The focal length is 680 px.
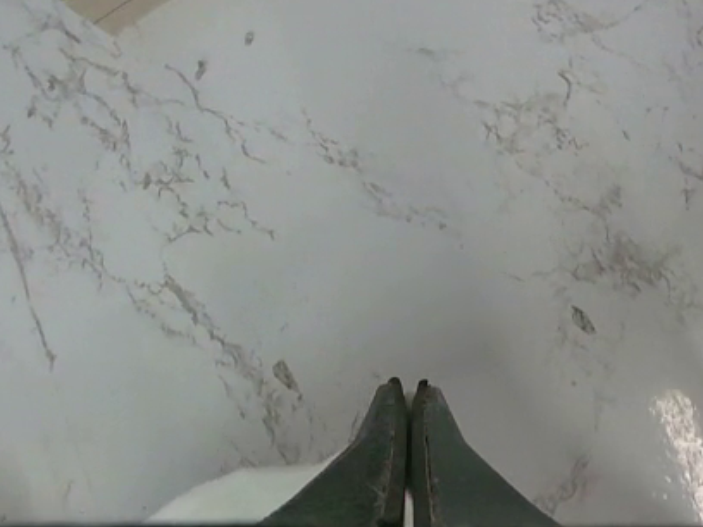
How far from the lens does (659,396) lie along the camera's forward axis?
0.807 feet

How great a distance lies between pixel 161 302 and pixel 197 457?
72mm

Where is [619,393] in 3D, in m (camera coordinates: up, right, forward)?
(-0.051, 0.104, 0.251)

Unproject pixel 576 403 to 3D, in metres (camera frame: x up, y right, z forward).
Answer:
(-0.055, 0.089, 0.256)

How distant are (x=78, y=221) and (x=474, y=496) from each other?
295 millimetres

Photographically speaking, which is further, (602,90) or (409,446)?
(602,90)

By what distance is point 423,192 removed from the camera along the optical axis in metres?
0.283

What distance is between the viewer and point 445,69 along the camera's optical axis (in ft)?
0.934

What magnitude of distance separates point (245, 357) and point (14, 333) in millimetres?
124

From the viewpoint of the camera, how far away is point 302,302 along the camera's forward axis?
296 mm

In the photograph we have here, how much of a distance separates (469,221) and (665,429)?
0.113m

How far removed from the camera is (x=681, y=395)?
24.4cm

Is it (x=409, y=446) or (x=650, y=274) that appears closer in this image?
(x=409, y=446)

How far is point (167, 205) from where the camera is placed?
1.054ft

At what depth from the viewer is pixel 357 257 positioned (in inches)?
11.41

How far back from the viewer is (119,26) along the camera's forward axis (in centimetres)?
33.4

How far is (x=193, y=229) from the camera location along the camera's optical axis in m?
0.316

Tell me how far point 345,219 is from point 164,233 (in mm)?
88

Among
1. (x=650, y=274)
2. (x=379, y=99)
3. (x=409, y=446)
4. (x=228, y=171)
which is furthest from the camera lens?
(x=228, y=171)

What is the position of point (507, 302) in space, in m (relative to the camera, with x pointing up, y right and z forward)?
(-0.016, 0.063, 0.268)

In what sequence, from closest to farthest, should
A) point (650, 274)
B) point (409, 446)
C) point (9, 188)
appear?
point (409, 446), point (650, 274), point (9, 188)

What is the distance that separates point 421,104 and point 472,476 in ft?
0.718
